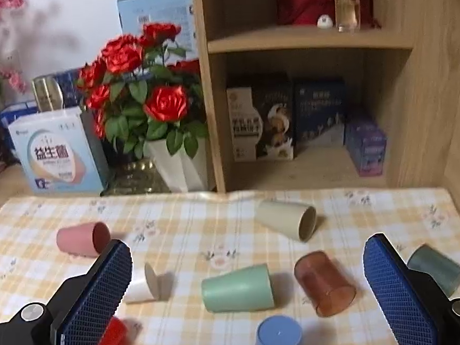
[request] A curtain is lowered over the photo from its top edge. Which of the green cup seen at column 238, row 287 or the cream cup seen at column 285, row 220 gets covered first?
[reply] The cream cup.
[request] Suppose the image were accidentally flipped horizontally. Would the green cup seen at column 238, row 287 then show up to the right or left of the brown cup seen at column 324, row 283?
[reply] Right.
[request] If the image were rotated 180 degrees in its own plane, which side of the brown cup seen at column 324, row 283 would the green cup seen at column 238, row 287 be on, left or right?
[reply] Right.
